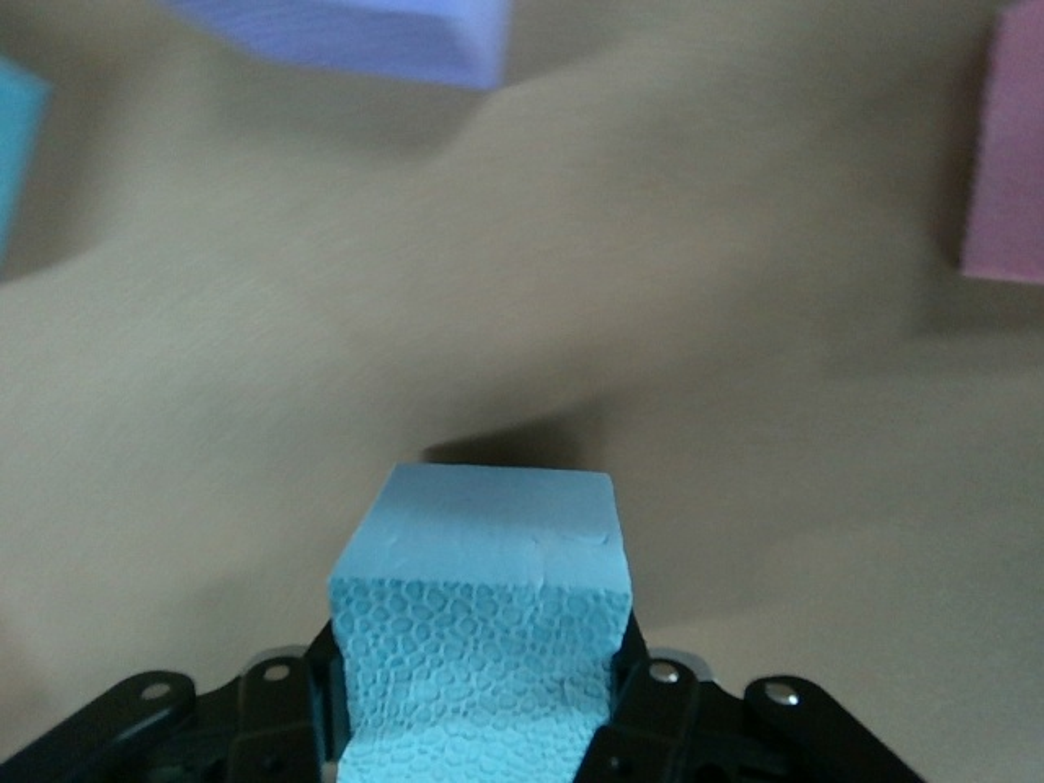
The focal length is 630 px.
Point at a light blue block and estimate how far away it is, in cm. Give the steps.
Location: (480, 583)
Endpoints: (333, 623), (625, 623)
Size in pixels = 625 - 333 = 292 px
True size ~ 5.6 cm
Distance = focal length * true size / size in pixels = 630 * 5.6 / 292 = 12.1 cm
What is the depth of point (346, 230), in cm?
16.9
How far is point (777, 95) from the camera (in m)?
0.15
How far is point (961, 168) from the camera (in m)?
0.15
